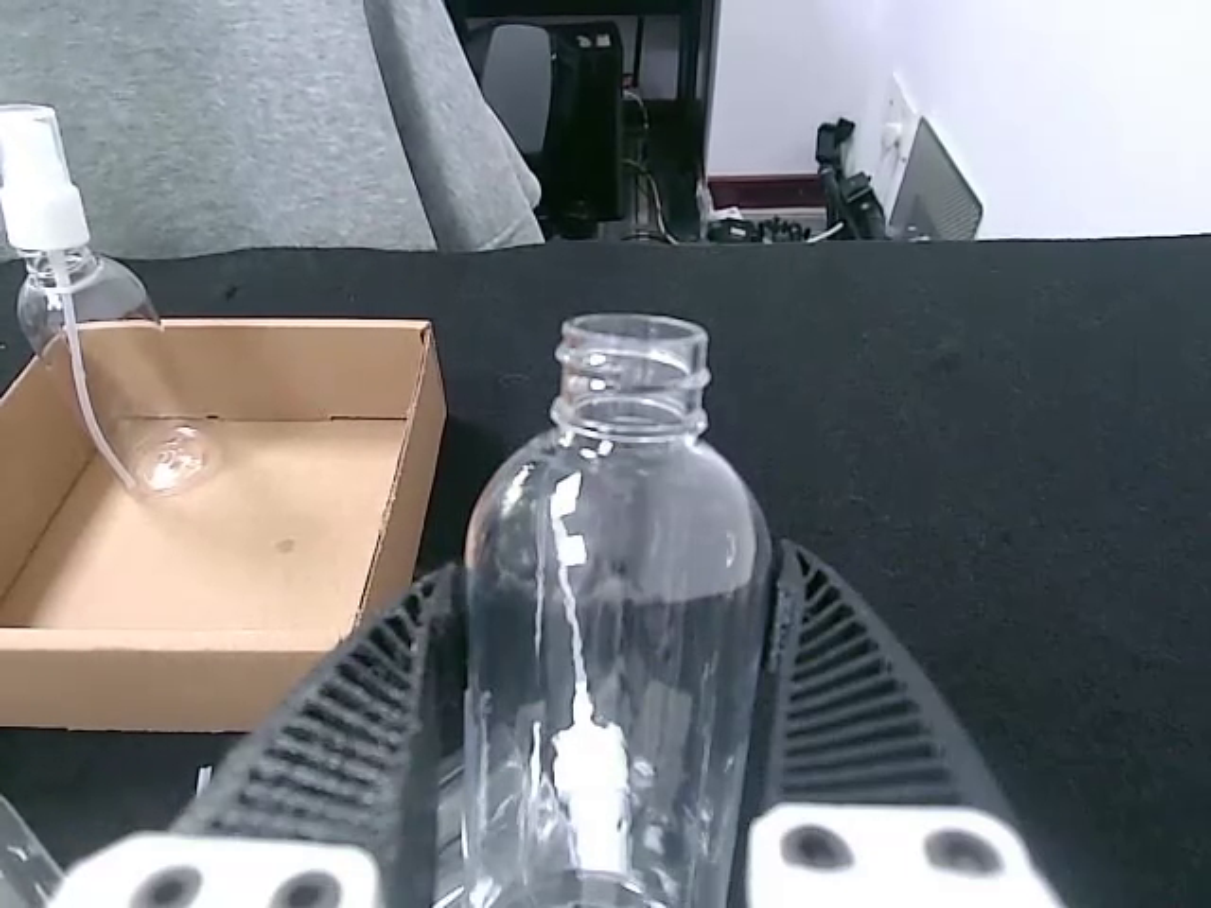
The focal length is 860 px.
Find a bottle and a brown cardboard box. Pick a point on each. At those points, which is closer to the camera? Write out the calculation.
Bottle: pixel (619, 540), depth ≈ 11.3 cm
Brown cardboard box: pixel (165, 613), depth ≈ 30.9 cm
Comparison: 11.3 < 30.9
Closer to the camera: bottle
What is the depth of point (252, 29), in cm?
43.0
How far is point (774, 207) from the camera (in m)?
1.650
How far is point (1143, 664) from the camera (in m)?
0.281
